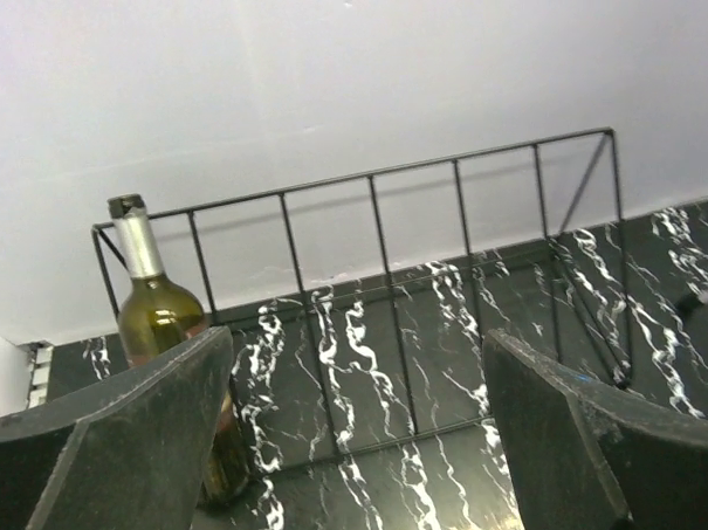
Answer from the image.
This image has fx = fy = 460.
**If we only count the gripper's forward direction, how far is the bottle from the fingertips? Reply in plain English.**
15 cm forward.

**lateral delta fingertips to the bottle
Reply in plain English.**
About 17 cm to the left.

